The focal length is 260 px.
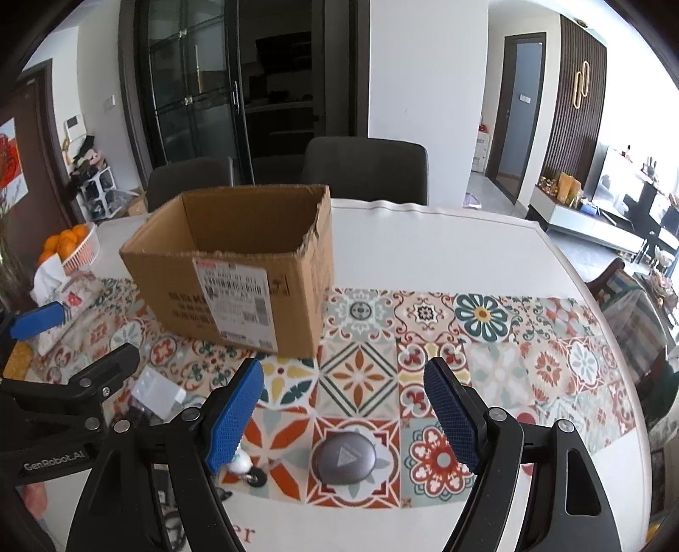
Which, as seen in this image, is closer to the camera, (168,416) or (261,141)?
(168,416)

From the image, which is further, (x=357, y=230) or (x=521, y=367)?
(x=357, y=230)

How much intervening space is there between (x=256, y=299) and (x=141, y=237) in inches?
7.76

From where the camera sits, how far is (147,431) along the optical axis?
0.197 ft

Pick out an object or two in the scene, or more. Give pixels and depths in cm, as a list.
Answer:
- grey oval case (343,458): 20.1 cm

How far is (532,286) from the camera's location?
0.395m

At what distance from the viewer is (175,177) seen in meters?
0.637

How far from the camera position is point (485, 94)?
2.287m

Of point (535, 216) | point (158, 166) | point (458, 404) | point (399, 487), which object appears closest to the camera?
point (458, 404)

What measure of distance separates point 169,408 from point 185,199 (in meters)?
0.284

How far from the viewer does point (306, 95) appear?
8.301 ft

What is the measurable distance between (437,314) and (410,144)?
0.574 metres

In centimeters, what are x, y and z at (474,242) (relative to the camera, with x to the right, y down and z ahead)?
(27.0, -10.3, 48.6)

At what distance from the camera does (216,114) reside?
1.182 meters

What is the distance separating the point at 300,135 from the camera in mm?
2824

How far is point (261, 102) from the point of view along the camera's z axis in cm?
256.3

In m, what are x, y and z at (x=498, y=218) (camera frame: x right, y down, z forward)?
(0.397, -0.190, 0.568)

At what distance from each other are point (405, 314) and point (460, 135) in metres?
1.289
